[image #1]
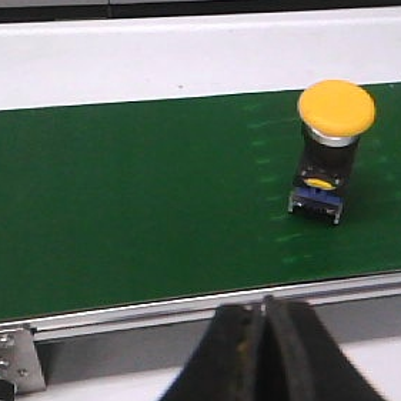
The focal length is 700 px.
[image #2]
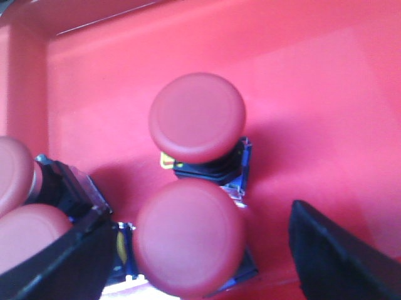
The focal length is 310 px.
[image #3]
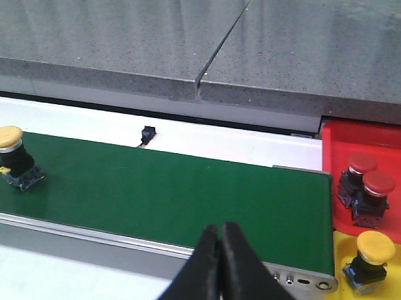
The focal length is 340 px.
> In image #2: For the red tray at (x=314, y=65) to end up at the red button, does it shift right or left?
left
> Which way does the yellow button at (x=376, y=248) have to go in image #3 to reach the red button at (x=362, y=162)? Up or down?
up
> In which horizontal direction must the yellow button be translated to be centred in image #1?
left
